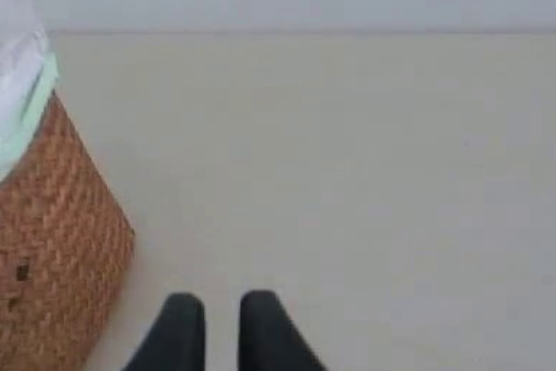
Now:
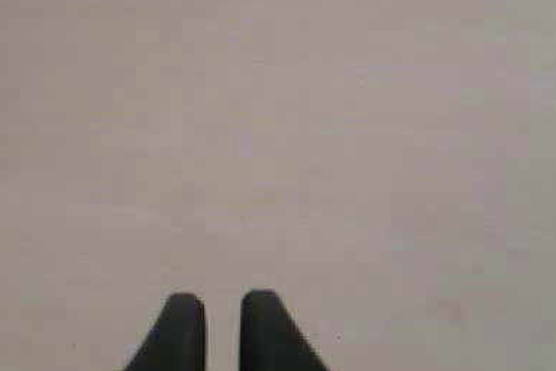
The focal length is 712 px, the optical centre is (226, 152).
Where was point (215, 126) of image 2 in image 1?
[489, 292]
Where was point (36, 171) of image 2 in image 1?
hidden
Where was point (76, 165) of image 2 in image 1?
[329, 344]
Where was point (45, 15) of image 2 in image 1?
[259, 105]
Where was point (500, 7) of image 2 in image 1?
out of view
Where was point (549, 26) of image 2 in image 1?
out of view
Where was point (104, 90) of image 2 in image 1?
[344, 225]
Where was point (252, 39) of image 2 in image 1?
[512, 146]
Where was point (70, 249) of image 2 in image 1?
out of view
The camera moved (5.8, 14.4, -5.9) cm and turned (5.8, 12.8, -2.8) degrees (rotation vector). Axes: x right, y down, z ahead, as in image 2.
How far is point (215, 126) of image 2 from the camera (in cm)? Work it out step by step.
In image 1: (489, 292)
Lens distortion: small
Corrected for the turn = (489, 292) rotated by (-5.8, -12.8, 2.8) degrees = (315, 368)
Disparity in y = 368 - 126 = 242 px
Pixels from centre = 368 - 152 = 216 px
Depth = (focal length * move down - pixels from centre * move ahead) / disparity = (712 * 14.4 - 216 * (-5.9)) / 242 = (10252.8 - (-1274.4)) / 242 = 11527.2 / 242 = 47.6 cm
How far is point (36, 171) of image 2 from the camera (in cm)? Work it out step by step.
In image 1: hidden, so can't triangulate
Estimated depth ~ 45.7 cm
